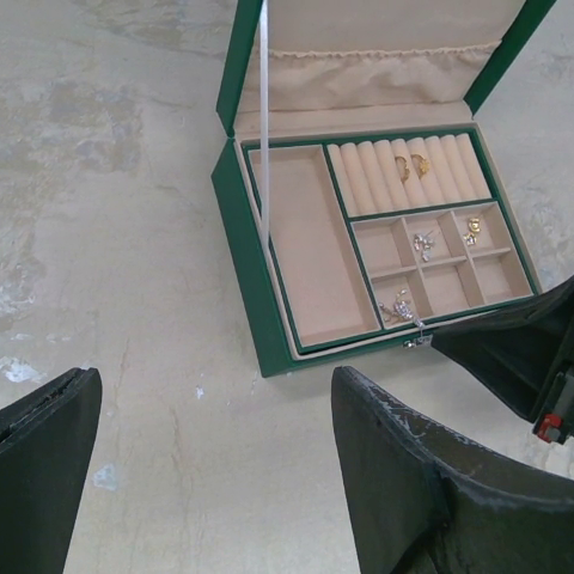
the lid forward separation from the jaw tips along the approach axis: 291 mm
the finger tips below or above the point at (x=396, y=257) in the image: below
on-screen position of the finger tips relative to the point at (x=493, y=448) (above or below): above
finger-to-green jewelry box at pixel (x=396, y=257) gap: 289 mm
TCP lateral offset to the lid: right 105 mm
